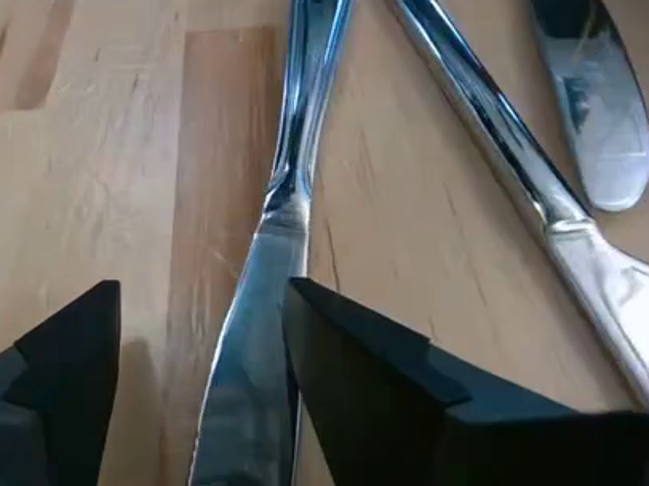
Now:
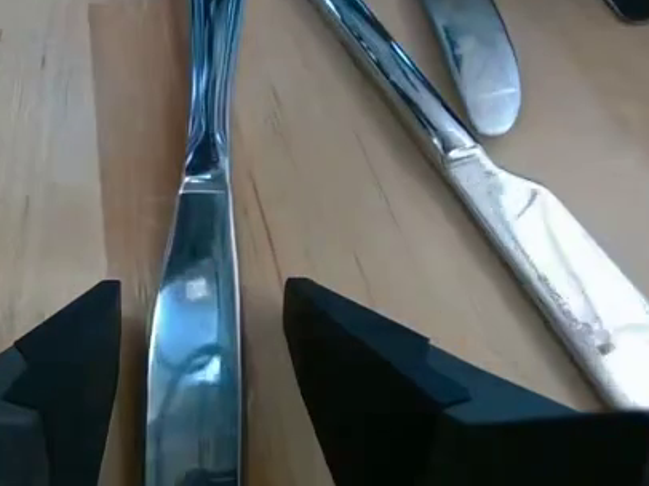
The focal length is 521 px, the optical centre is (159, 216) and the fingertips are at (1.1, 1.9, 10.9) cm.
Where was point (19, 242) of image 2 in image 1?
[89, 252]
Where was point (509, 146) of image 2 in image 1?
[629, 224]
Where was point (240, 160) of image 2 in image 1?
[320, 206]
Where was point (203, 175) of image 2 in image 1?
[277, 215]
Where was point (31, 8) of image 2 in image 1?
[130, 32]
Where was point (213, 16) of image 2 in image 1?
[308, 52]
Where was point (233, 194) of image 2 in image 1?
[310, 240]
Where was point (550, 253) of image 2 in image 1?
out of view
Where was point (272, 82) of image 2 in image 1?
[362, 125]
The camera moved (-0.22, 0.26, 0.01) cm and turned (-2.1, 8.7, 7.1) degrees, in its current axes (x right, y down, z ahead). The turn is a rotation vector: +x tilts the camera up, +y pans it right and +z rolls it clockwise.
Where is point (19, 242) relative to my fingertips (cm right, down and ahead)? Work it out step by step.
Same point in image 1: (89, 252)
Lens distortion: small
Corrected for the turn = (89, 252) rotated by (2.1, -8.7, -7.1) degrees = (11, 247)
Disparity in x = 11 - 19 = -8 px, too small to triangulate
Depth ≈ 12.8 cm
Right of the camera = (x - centre x) · depth / focal length = (19 - 159) · 12.8 / 521 = -3.4 cm
Down from the camera = (y - centre y) · depth / focal length = (242 - 216) · 12.8 / 521 = 0.6 cm
Offset = (right, down, depth) - fingertips = (-3.4, 0.6, 12.8) - (1.1, 1.9, 10.9) = (-4.5, -1.3, 1.9) cm
Is that point where the fingertips would close? no
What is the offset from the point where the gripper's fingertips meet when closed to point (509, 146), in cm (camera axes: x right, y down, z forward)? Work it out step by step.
Same point in image 1: (629, 224)
Lens distortion: small, but the point shifts too little to triangulate reliably
Depth ≈ 13.0 cm
Right of the camera = (x - centre x) · depth / focal length = (509 - 159) · 13.0 / 521 = 8.7 cm
Down from the camera = (y - centre y) · depth / focal length = (146 - 216) · 13.0 / 521 = -1.7 cm
Offset = (right, down, depth) - fingertips = (8.7, -1.7, 13.0) - (1.1, 1.9, 10.9) = (7.6, -3.6, 2.1) cm
Is that point where the fingertips would close? no
